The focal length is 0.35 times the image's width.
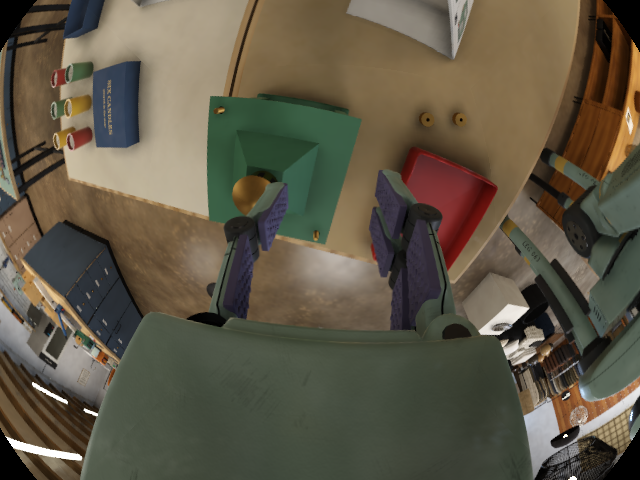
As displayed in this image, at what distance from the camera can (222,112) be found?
0.596 ft

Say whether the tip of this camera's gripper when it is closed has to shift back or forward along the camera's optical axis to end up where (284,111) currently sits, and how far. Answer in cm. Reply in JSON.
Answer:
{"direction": "forward", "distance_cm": 5.2}

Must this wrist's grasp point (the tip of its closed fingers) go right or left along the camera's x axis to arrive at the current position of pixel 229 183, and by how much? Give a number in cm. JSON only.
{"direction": "left", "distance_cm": 10.6}

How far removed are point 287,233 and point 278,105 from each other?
145 millimetres

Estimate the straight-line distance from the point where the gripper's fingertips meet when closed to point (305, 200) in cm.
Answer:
11.1

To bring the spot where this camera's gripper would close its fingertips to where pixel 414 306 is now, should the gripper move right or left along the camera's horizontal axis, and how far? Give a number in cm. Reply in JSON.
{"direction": "right", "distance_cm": 2.3}

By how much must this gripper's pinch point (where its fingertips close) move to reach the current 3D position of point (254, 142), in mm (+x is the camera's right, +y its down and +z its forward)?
(-68, -75, 62)

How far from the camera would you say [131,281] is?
2096mm

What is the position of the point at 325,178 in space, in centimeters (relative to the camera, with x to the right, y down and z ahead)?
(0.6, -6.2, 22.1)

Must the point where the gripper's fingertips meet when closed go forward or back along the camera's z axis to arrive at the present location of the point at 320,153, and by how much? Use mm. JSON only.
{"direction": "forward", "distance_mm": 76}

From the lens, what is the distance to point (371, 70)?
0.920 ft

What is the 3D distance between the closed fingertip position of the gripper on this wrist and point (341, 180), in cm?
10.3

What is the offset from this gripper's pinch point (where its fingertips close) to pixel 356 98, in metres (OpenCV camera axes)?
(0.054, -0.214, 0.183)

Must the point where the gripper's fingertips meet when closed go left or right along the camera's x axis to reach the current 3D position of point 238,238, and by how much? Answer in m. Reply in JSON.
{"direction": "left", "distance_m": 0.041}

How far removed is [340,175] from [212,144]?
0.138m

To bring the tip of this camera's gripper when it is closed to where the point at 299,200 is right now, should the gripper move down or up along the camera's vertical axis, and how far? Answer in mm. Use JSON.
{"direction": "up", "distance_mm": 24}

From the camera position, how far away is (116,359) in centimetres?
179.9

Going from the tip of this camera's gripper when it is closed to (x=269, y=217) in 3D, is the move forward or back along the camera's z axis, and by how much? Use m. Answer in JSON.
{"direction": "back", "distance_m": 0.022}

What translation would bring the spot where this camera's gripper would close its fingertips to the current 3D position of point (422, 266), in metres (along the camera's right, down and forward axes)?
(0.025, 0.025, -0.067)

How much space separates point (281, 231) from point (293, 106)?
142mm
